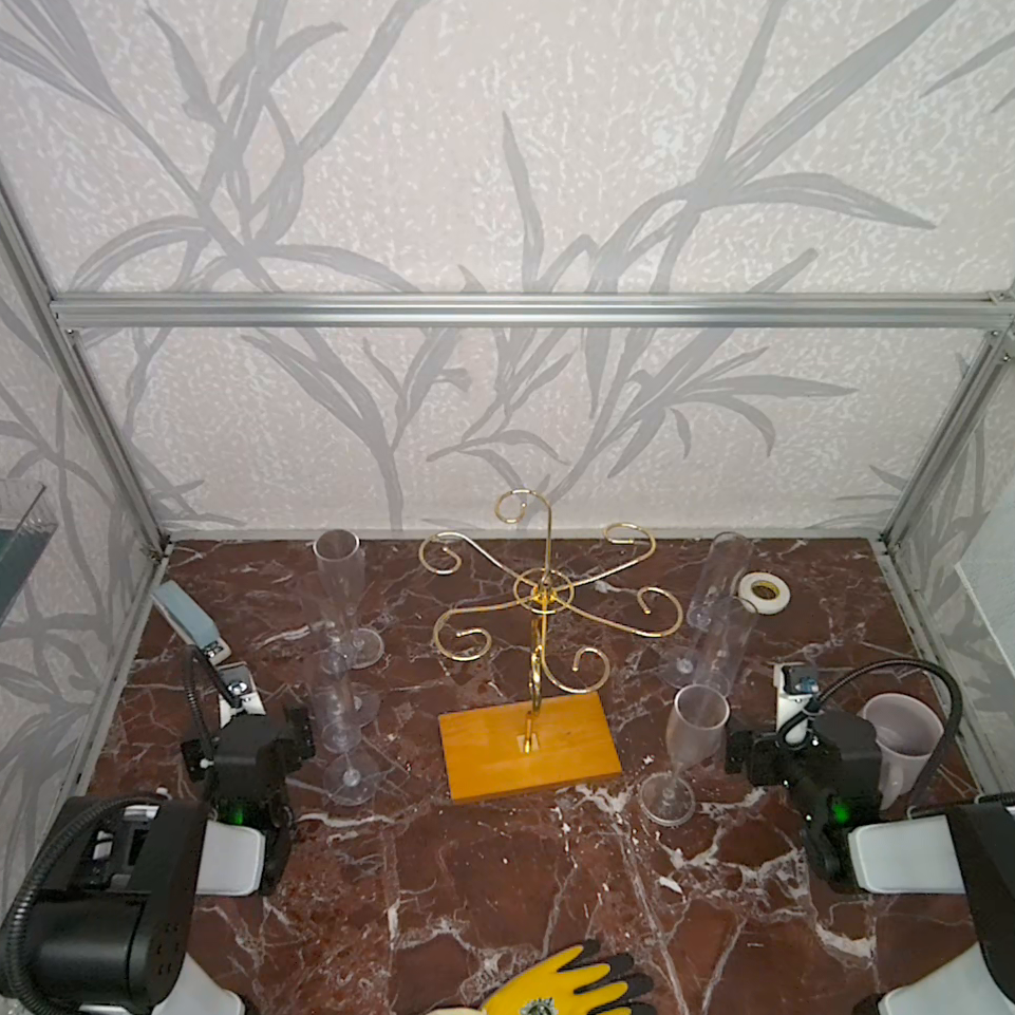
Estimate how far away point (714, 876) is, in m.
0.892
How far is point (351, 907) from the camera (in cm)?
87.4
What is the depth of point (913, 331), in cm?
102.0
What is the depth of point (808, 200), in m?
0.886
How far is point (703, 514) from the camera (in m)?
1.262
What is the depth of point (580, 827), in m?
0.933
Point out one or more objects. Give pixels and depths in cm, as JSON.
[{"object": "clear wine glass", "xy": [341, 703], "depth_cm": 84.0}, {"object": "clear wine glass", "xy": [720, 625], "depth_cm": 97.6}, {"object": "clear wine glass", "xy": [722, 608], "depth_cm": 102.2}, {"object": "yellow wooden rack base", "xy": [489, 752], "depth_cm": 97.7}, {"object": "white tape roll", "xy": [774, 606], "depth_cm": 115.1}, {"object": "gold wire wine glass rack", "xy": [458, 639], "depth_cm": 110.8}]
